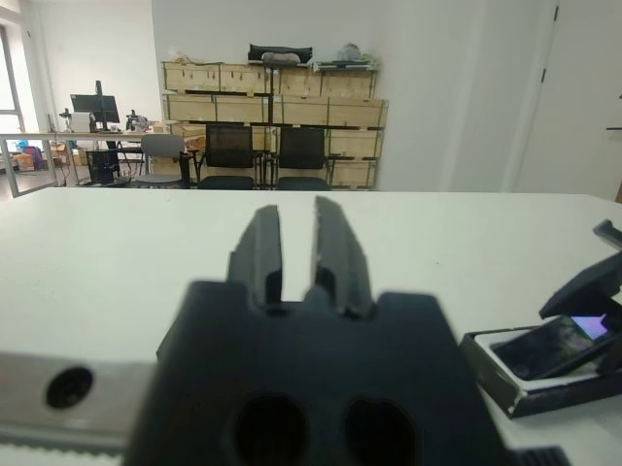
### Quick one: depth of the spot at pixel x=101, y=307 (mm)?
The depth is 244 mm.

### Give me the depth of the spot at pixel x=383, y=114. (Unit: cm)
About 268.1 cm.

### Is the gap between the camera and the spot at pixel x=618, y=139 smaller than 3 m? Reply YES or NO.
YES

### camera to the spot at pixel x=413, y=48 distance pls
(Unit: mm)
Roughly 2391 mm.

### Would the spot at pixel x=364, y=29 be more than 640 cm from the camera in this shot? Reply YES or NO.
NO

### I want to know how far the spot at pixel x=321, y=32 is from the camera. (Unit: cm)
The depth is 265.9 cm.

